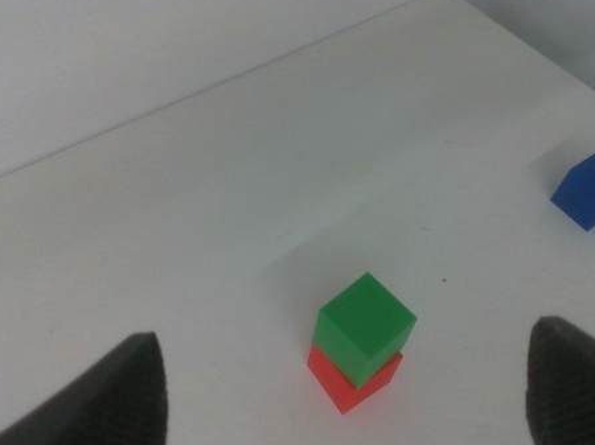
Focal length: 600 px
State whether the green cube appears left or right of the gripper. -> Right.
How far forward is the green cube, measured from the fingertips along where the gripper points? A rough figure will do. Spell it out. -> Ten inches.
